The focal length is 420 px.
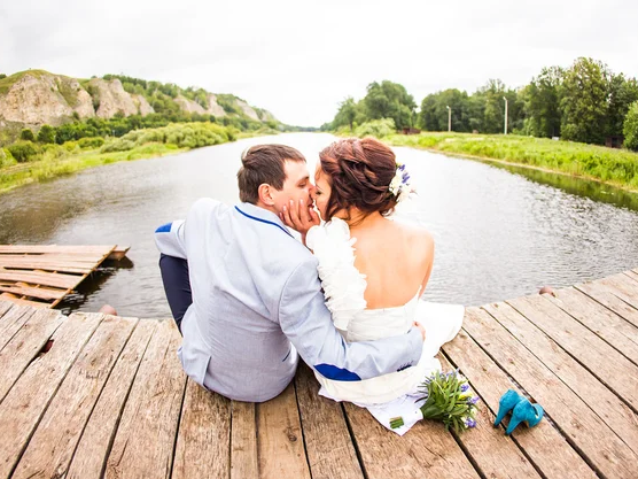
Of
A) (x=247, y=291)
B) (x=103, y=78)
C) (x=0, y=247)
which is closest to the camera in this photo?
(x=247, y=291)

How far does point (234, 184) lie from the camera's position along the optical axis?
1701cm

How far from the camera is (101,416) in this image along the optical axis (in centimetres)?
217

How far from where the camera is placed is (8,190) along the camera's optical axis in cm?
1608

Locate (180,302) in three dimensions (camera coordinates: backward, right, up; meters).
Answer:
(-2.45, -0.81, -0.37)

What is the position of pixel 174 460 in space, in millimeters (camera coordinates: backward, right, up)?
(-1863, -638, -977)

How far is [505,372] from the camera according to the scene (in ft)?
8.10

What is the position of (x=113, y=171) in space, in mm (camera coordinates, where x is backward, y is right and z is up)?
(-22188, -10870, 3574)

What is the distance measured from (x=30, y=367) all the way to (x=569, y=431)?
3102mm

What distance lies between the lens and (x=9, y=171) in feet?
57.6

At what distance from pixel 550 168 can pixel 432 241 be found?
17.3 metres

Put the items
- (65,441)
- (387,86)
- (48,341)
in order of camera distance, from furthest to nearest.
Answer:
(387,86) → (48,341) → (65,441)

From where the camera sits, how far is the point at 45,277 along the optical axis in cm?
650

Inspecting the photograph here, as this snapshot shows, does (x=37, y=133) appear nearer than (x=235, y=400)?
No

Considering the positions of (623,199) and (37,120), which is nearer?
(623,199)

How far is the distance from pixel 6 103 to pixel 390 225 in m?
27.3

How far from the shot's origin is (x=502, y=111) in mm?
61453

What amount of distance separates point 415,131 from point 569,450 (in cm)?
5940

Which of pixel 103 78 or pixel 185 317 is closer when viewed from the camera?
pixel 185 317

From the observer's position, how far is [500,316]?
313 centimetres

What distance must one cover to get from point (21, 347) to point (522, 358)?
11.0 ft

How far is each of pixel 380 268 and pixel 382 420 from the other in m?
0.74

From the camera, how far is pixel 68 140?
27267 mm
